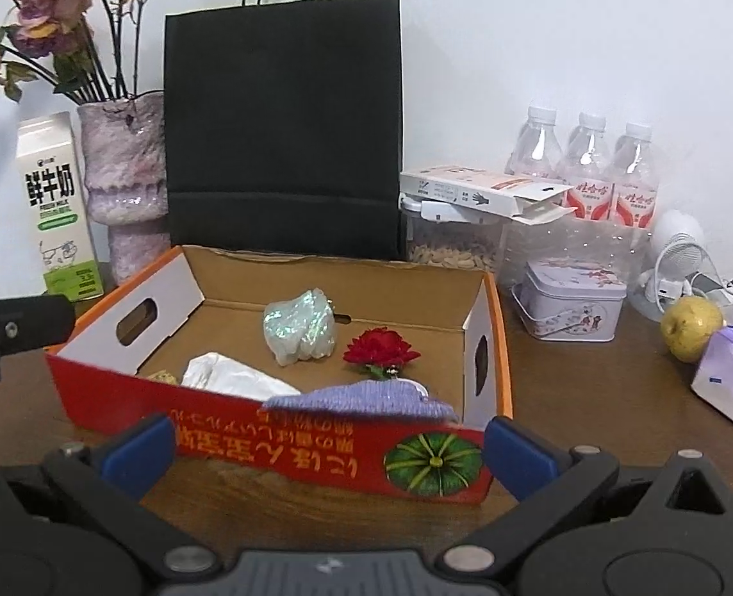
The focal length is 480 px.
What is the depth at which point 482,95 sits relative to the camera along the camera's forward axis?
51.0 centimetres

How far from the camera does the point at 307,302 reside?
0.408 metres

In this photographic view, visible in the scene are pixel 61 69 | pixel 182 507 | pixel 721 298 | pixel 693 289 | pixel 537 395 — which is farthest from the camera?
pixel 693 289

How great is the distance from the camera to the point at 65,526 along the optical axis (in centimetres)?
5.3

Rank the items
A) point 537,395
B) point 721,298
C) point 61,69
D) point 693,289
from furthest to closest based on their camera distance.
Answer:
point 693,289 → point 721,298 → point 61,69 → point 537,395

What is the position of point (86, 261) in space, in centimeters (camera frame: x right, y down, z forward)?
(-34.2, -4.6, 51.2)

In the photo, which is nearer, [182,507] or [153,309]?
[182,507]

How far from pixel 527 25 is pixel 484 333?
1.192 ft

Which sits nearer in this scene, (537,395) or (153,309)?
(537,395)

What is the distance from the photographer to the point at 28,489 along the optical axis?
6.6 centimetres

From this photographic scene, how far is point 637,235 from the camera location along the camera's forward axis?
49.9cm

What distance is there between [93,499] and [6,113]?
82.0cm

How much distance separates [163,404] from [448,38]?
47.8 cm

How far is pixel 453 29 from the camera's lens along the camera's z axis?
480 mm

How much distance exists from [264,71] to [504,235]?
11.51 inches

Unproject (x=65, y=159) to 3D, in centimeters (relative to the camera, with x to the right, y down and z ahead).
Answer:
(-34.5, -16.3, 45.3)

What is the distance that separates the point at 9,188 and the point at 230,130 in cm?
50.5

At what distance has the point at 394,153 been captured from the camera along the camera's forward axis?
1.428ft

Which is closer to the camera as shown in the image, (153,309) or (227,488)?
(227,488)

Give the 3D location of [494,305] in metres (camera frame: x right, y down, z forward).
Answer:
(0.106, 0.006, 0.383)

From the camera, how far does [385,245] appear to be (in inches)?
18.85

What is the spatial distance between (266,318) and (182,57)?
0.951ft

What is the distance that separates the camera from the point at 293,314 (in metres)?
0.400
